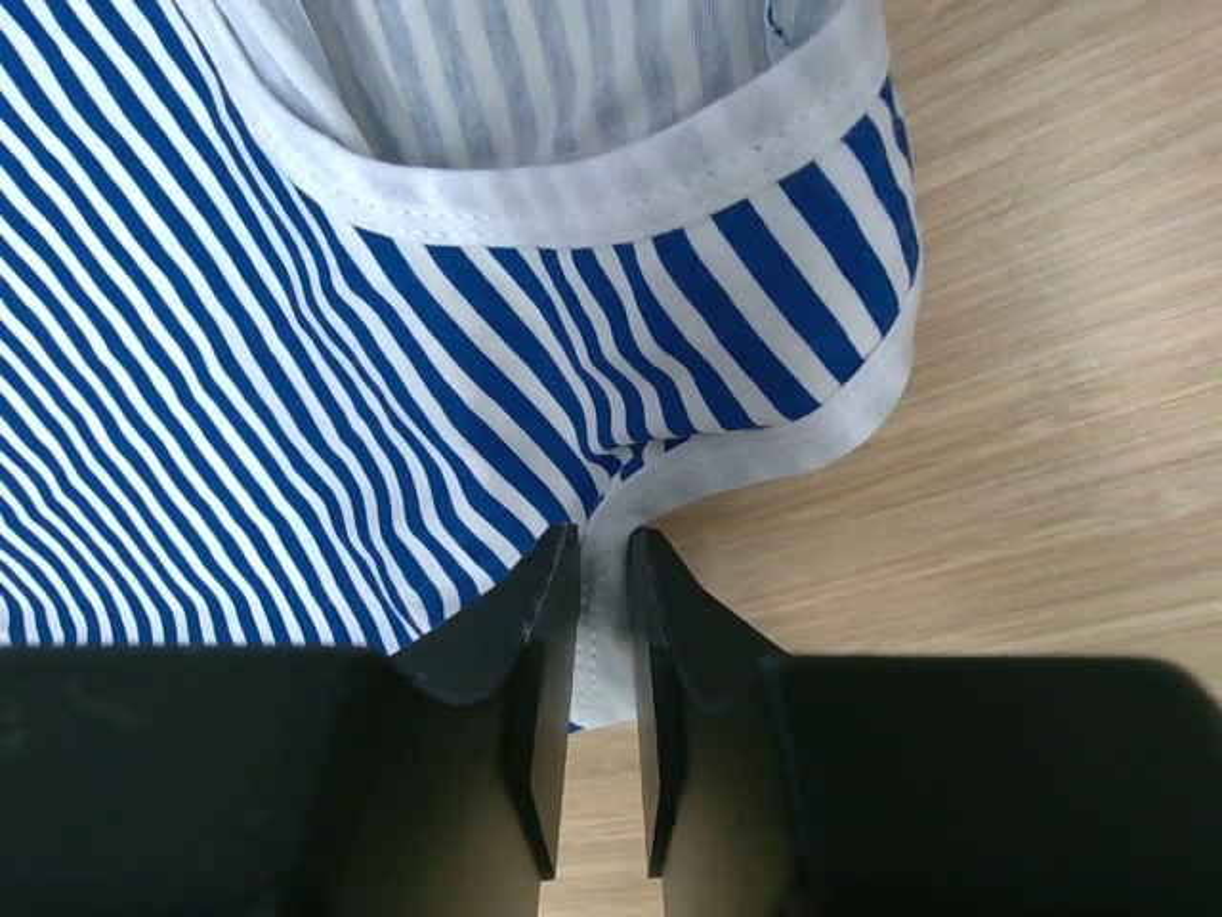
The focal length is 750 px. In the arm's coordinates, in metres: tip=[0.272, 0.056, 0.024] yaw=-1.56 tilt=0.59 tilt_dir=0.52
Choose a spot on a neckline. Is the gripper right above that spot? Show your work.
Neckline: at (642, 190)
Where the gripper would land: (599, 547)
Gap right in the image ≈ 0.011 m
Gap up in the image ≈ 0.068 m
Image right, in the arm's axes = (cos(yaw), sin(yaw)) = (cos(-1.56), sin(-1.56)) = (0.011, -1.000)
Image up, in the arm's axes = (-sin(yaw), cos(yaw)) = (1.000, 0.011)
Move = gap right × image right + gap up × image up = 0.011 × (0.011, -1.000) + 0.068 × (1.000, 0.011) = (0.068, -0.010) m
Target = tip + move = (0.272, 0.056) + (0.068, -0.010) = (0.340, 0.046) m
Length of the move = √(0.068² + (-0.010)²) = 0.069 m
Lined up (within 0.02 m)? 0.069 ≥ 0.02, so no
